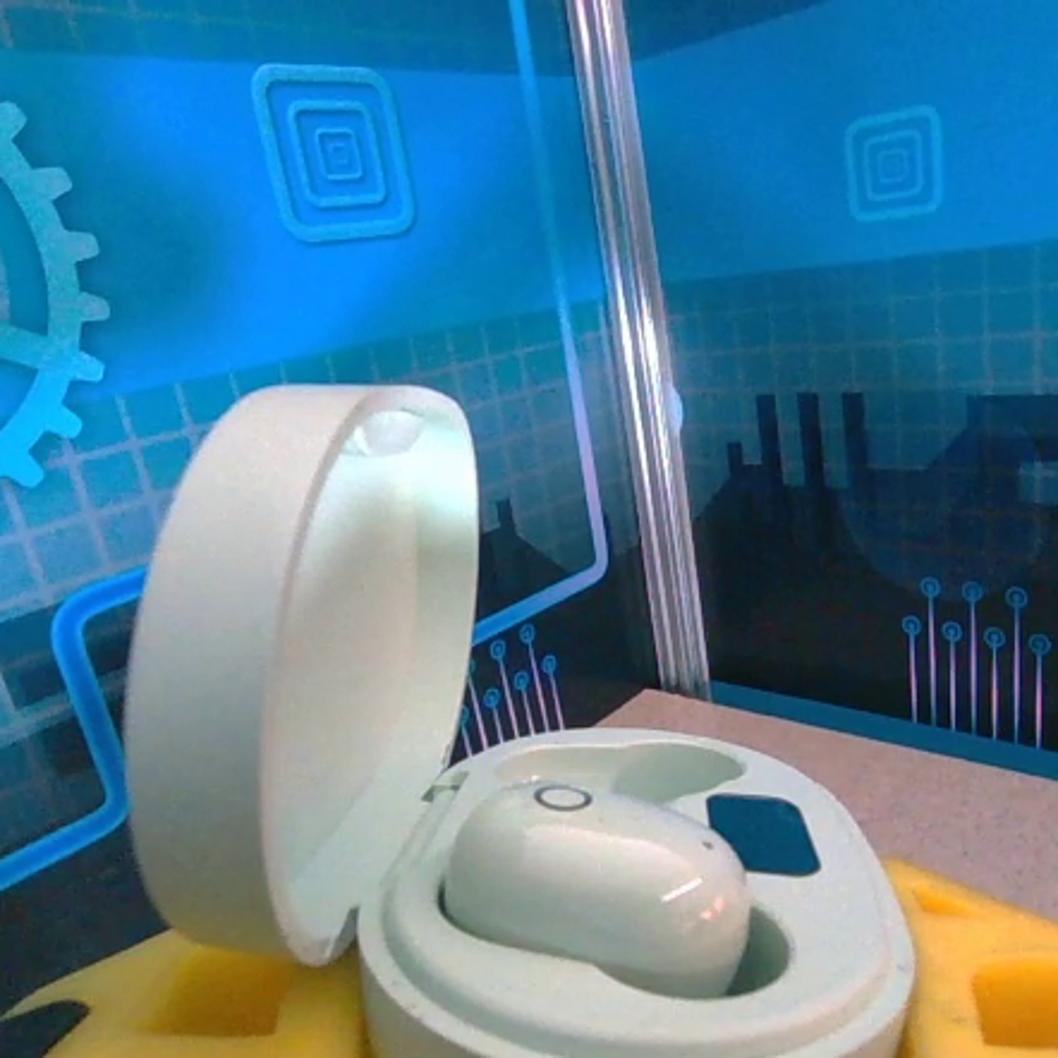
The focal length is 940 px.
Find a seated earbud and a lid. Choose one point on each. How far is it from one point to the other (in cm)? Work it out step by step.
Seated earbud: at (613, 884), depth ≈ 5.9 cm
Lid: at (252, 623), depth ≈ 4.6 cm
Gap across the image ≈ 2.5 cm
Depth gap = 5.9 - 4.6 = 1.3 cm
Distance = √(gap across the image² + depth gap²) = √(2.5² + 1.3²) = 2.8 cm
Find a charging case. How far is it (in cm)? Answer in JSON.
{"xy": [300, 824], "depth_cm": 6.6}
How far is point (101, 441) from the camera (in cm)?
56.2
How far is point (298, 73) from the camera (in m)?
0.629
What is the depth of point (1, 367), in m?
0.518
